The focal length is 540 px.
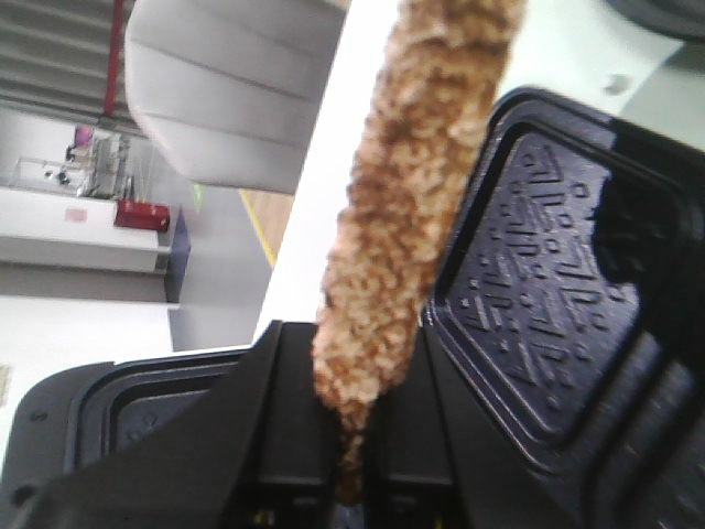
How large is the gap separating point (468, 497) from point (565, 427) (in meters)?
0.154

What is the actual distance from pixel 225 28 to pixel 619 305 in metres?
1.149

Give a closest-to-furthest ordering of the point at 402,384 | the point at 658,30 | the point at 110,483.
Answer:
the point at 110,483
the point at 402,384
the point at 658,30

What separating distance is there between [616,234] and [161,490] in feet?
0.584

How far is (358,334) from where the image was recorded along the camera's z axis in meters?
0.083

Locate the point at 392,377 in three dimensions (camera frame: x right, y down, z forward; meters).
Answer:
(0.006, 0.022, 0.087)

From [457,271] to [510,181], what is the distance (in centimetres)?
5.3

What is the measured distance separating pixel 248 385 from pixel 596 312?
154mm

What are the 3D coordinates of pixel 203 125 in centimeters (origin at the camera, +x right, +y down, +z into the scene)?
(-34.7, -26.6, 125.3)

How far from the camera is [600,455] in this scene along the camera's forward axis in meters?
0.188

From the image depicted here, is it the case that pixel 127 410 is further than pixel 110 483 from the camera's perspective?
Yes

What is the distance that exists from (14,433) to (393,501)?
200 mm

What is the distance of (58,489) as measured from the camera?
0.063 metres

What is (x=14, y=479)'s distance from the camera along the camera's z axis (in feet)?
0.642

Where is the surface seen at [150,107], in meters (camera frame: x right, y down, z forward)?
(-0.457, -0.298, 1.224)

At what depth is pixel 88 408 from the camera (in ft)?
0.759

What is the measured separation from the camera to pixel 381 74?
2.78 inches

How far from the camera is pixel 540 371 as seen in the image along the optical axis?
21.8cm

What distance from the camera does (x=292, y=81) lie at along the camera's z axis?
1.273 meters

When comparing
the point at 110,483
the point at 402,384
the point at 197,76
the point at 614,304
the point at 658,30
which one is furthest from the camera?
the point at 197,76

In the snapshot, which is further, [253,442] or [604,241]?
[604,241]

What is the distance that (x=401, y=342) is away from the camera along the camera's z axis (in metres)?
0.084

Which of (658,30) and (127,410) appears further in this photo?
(127,410)
